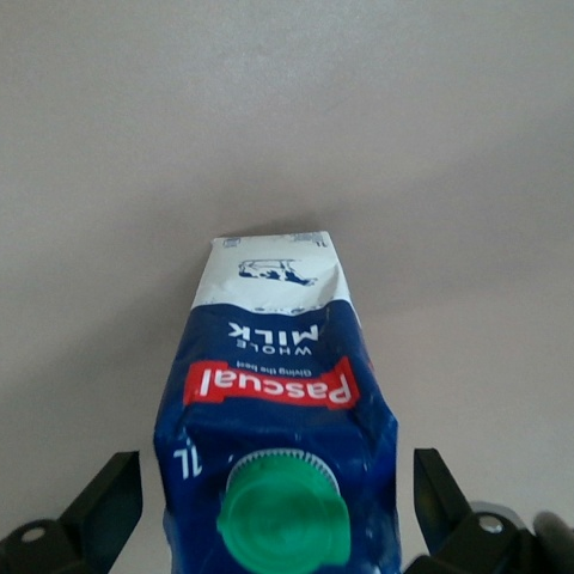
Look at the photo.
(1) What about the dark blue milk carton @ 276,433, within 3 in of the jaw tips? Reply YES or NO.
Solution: YES
